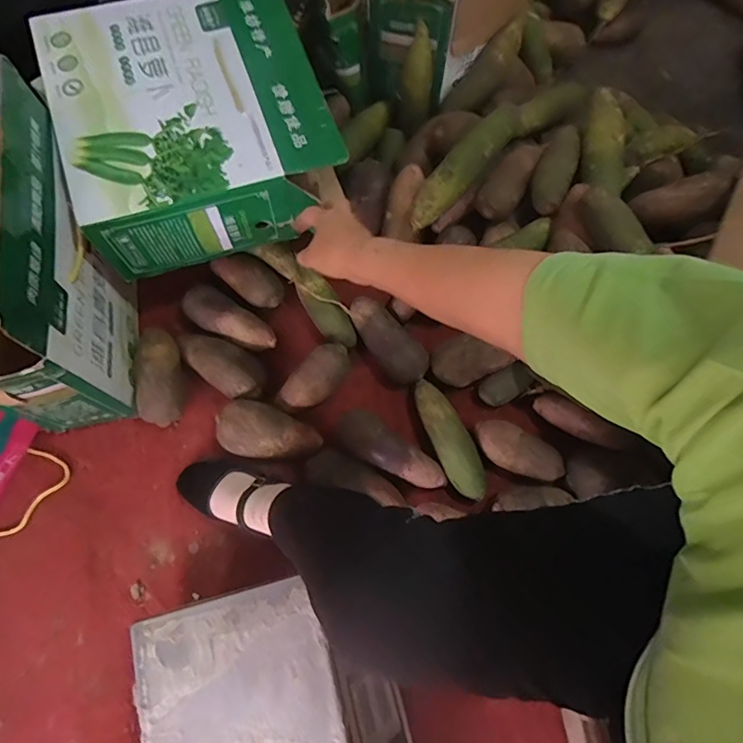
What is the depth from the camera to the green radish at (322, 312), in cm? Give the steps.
Edges: (300, 266), (347, 347)
True size across the view: about 15.4 cm
Size in the image = sqrt((347 - 300)^2 + (347 - 266)^2) = 94 px
Focal length: about 480 px
Depth = focal length * true size / size in the image = 480 * 15.4 / 94 = 78.6 cm
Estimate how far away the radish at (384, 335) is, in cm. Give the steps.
Edges: (350, 305), (422, 378)
True size across the view: about 16.6 cm
Size in the image = sqrt((422 - 350)^2 + (378 - 305)^2) = 103 px
Depth = focal length * true size / size in the image = 480 * 16.6 / 103 = 77.4 cm
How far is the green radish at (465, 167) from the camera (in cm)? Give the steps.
Edges: (517, 108), (410, 223)
True size across the view: about 24.5 cm
Size in the image = sqrt((517 - 410)^2 + (223 - 108)^2) = 157 px
Depth = focal length * true size / size in the image = 480 * 24.5 / 157 = 74.9 cm
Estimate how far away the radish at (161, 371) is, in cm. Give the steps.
Edges: (154, 328), (162, 427)
True size across the view: about 15.9 cm
Size in the image = sqrt((162 - 154)^2 + (427 - 328)^2) = 99 px
Depth = focal length * true size / size in the image = 480 * 15.9 / 99 = 77.1 cm
